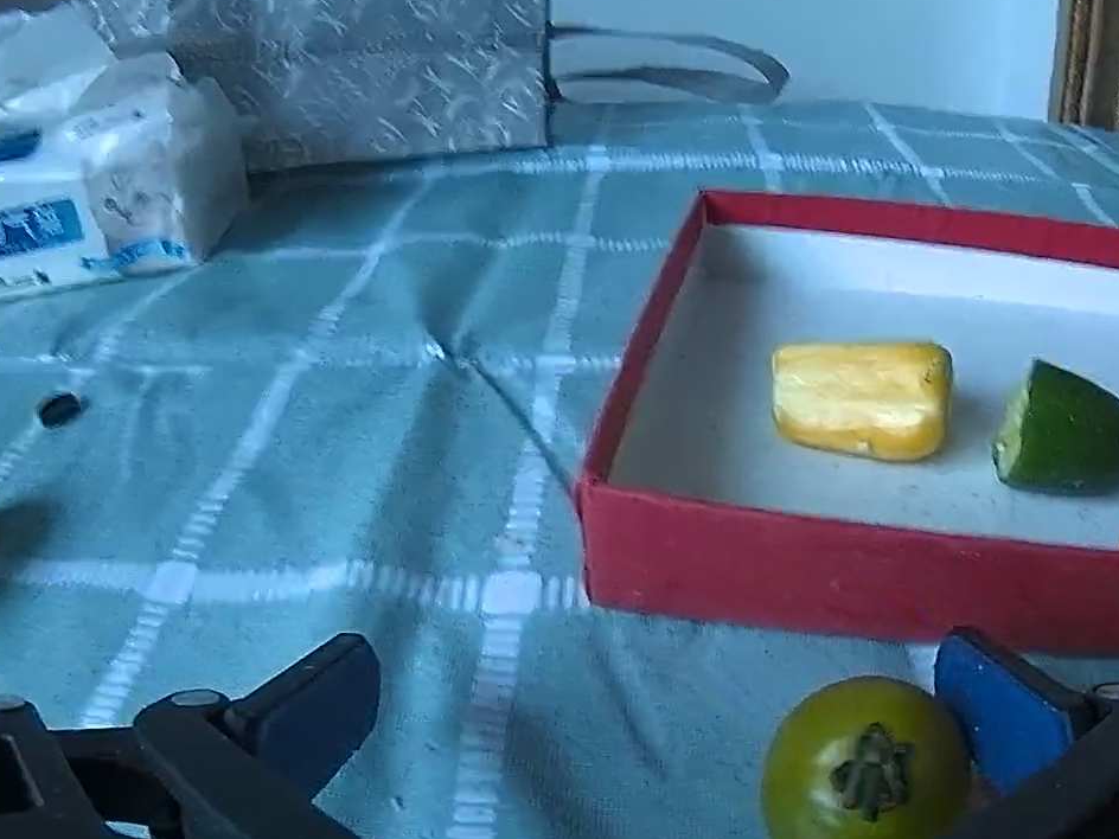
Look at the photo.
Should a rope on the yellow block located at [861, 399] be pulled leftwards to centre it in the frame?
Yes
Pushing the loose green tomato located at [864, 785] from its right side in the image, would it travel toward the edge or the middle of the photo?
The middle
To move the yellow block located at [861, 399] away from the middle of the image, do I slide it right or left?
Right
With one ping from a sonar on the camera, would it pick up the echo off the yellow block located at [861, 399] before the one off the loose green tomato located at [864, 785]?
No
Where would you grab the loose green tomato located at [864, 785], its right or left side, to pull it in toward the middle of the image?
Left
